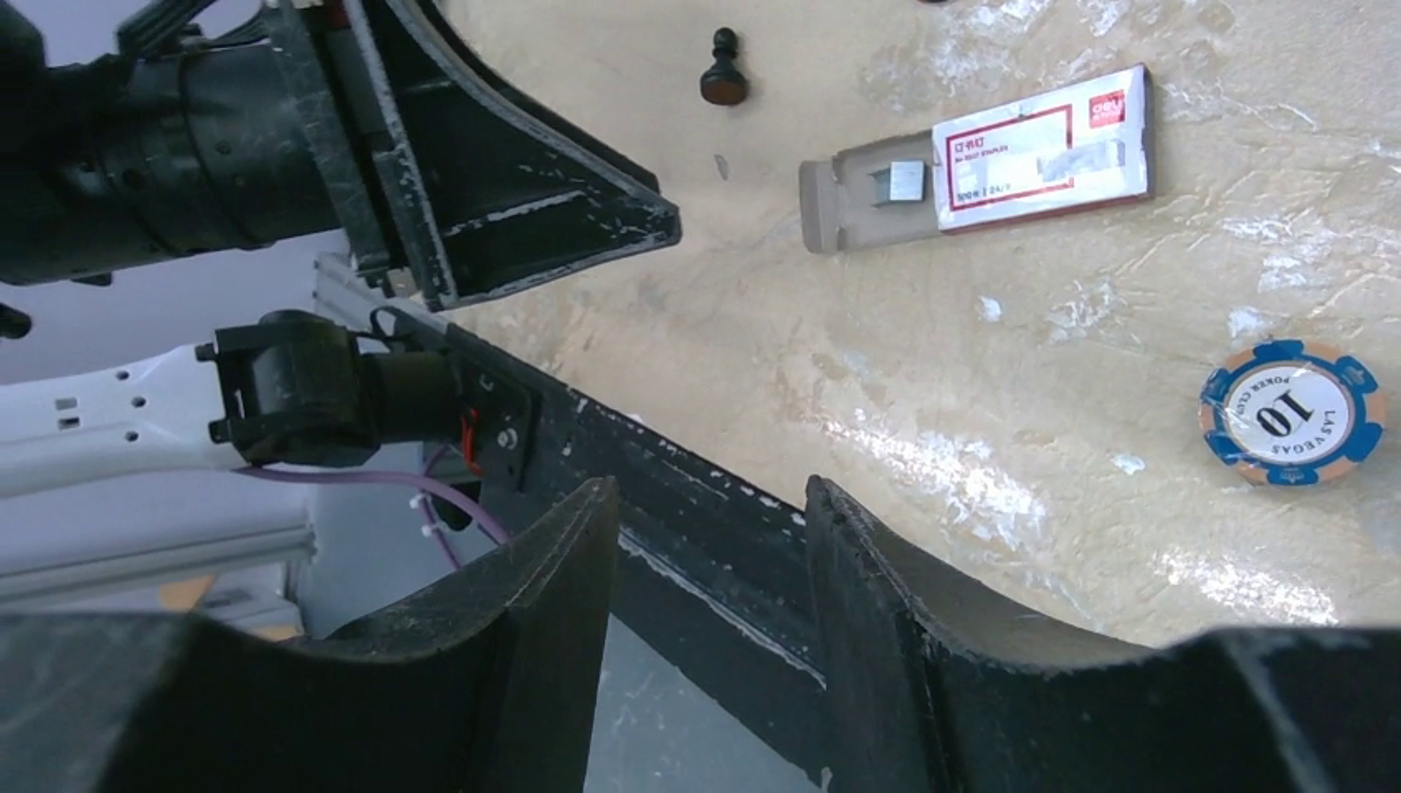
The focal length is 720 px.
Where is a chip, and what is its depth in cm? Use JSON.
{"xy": [1291, 397], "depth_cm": 19.1}
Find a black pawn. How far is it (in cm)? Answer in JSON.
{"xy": [722, 81], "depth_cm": 31.7}
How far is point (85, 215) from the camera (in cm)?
20.0
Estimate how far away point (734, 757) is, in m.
0.353
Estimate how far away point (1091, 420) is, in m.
0.240
